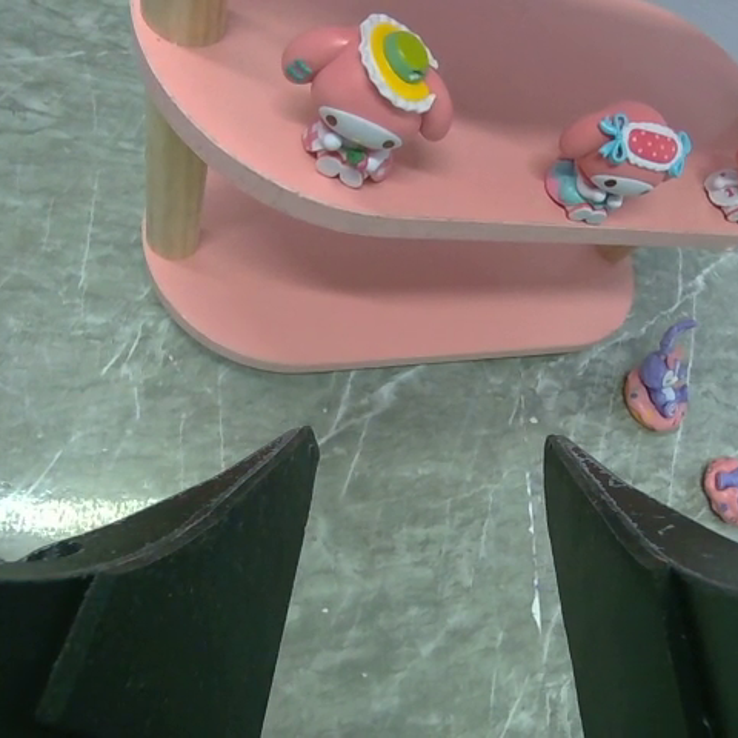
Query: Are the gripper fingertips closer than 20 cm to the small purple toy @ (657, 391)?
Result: no
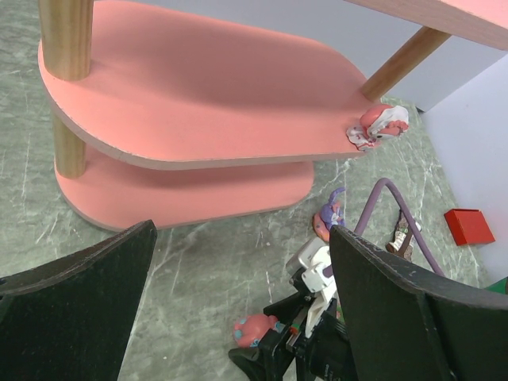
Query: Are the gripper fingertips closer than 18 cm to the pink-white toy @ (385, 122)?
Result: no
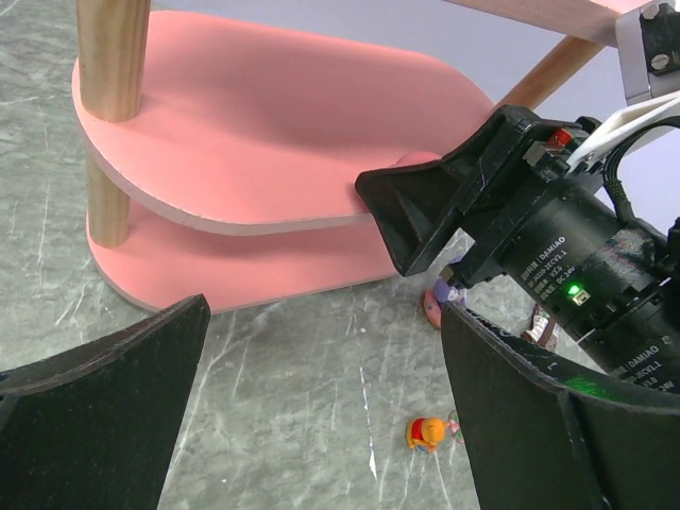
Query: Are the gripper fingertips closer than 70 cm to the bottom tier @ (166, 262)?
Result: yes
